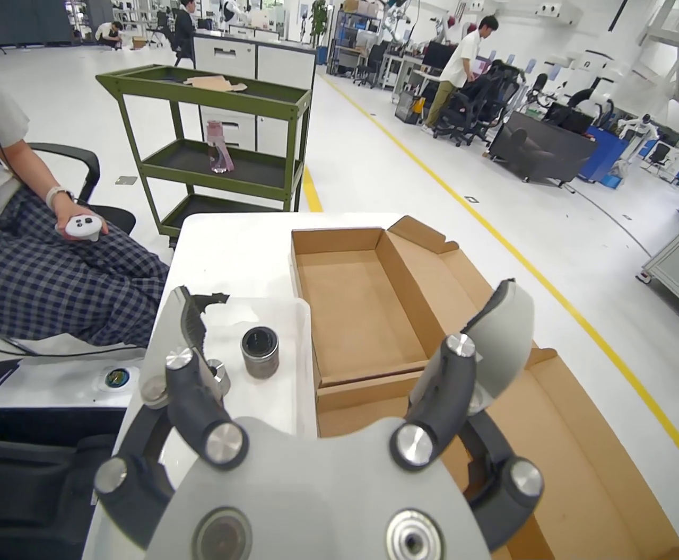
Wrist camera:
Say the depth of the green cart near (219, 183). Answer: Somewhere near 1.02 meters.
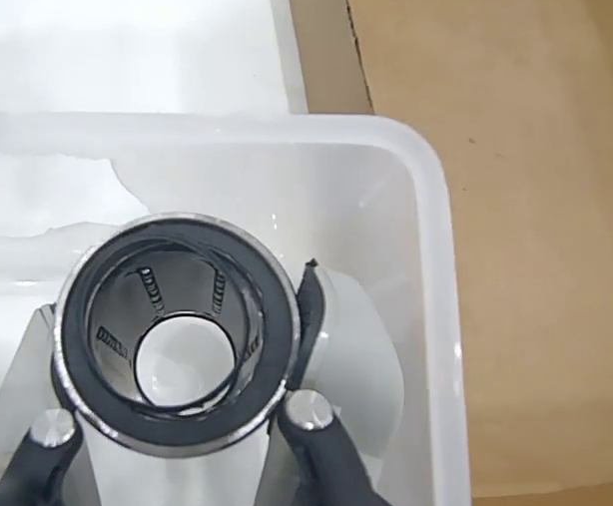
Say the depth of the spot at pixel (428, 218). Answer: Somewhere near 0.12 meters.
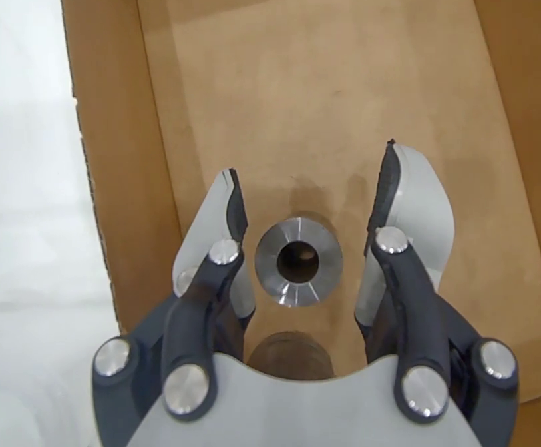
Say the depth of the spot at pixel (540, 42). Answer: Somewhere near 0.11 meters.
